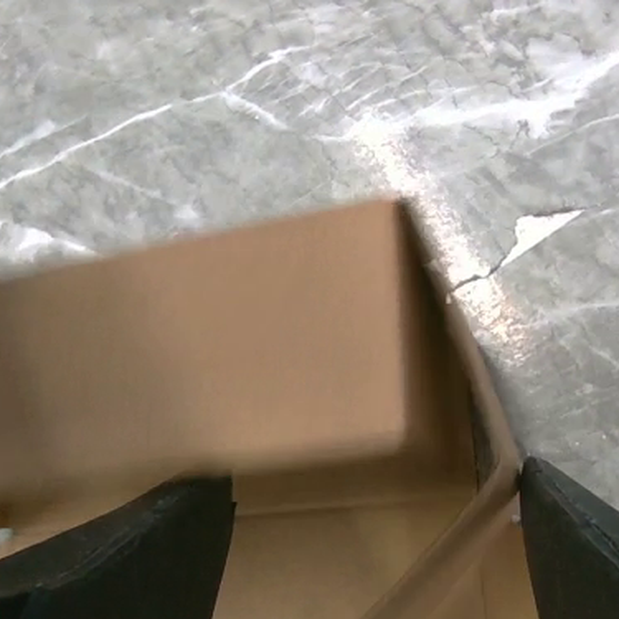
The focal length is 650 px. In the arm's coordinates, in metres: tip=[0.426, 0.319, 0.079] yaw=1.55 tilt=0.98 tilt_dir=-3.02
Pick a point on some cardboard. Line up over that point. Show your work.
Cardboard: at (294, 355)
Spot straight below the gripper: (373, 473)
Error right in the picture ~ -0.005 m
Error up in the picture ~ 0.022 m
Picture right, in the arm's axes = (cos(yaw), sin(yaw)) = (cos(1.55), sin(1.55)) = (0.021, 1.000)
Picture up, in the arm's axes = (-sin(yaw), cos(yaw)) = (-1.000, 0.021)
Move = error right * picture right + error up * picture up = -0.005 * (0.021, 1.000) + 0.022 * (-1.000, 0.021) = (-0.022, -0.005) m
Target = tip + move = (0.426, 0.319) + (-0.022, -0.005) = (0.404, 0.314) m
Distance to move = sqrt((-0.022)**2 + (-0.005)**2) = 0.023 m
Lined up before moving (within 0.02 m)? 0.023 >= 0.02, so no
